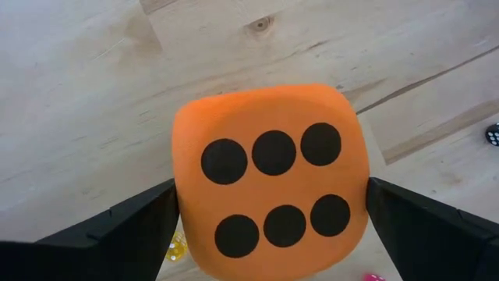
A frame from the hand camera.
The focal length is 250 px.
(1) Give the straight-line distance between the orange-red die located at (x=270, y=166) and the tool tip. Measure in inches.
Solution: From the end effector fingertips to the orange-red die located at (x=270, y=166) it is 0.6 inches.
